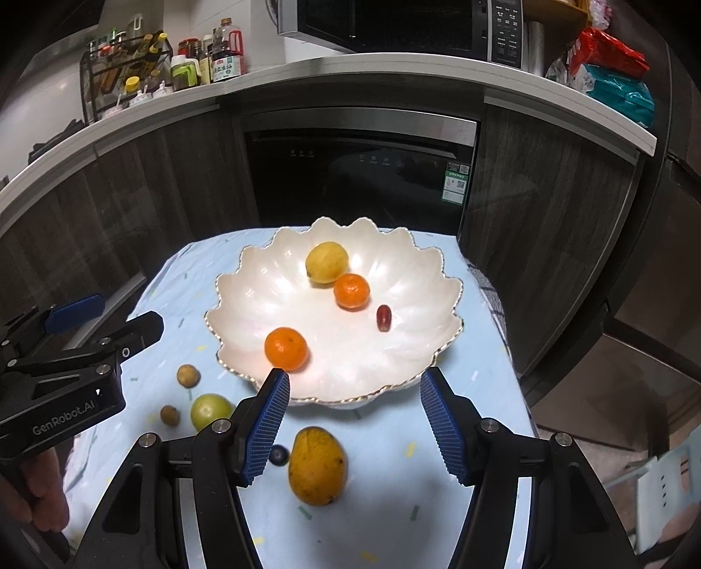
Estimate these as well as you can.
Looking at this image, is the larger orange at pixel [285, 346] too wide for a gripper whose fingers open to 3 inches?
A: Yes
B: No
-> B
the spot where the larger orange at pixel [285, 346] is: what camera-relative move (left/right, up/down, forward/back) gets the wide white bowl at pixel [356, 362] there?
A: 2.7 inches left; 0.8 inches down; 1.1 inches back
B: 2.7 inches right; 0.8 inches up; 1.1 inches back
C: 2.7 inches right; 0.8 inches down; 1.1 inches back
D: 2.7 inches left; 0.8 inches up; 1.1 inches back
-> D
